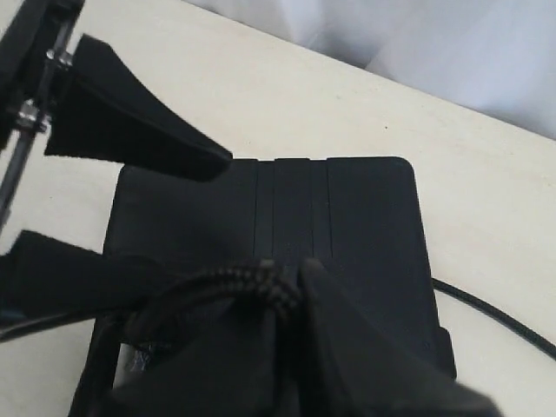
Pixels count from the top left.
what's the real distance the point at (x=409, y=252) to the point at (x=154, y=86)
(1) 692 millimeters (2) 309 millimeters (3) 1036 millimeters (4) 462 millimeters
2
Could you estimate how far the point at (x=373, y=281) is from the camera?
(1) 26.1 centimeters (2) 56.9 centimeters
1
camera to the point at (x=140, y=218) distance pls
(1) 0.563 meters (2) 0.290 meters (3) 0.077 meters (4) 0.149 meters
2
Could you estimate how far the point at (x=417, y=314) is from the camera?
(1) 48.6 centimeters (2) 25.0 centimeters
2
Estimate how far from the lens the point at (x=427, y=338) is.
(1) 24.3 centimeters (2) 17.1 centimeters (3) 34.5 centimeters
1
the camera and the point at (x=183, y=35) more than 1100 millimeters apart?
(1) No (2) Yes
1
